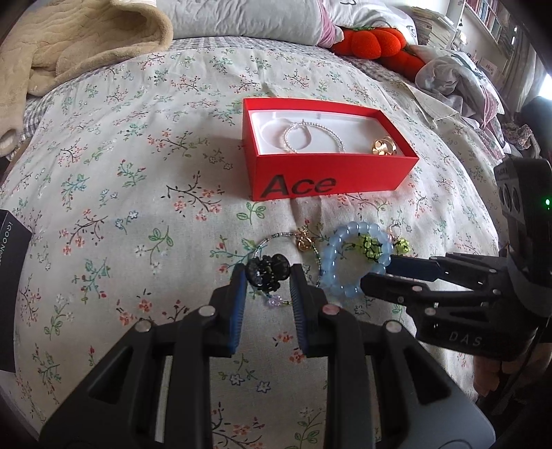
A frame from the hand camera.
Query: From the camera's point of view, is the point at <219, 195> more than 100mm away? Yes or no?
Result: Yes.
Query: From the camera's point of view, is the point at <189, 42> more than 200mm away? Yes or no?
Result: Yes.
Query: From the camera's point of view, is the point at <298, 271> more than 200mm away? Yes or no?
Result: No.
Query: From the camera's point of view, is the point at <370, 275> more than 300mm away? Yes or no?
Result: No.
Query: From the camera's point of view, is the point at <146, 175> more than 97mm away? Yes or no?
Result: Yes.
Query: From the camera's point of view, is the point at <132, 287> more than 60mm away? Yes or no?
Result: Yes.
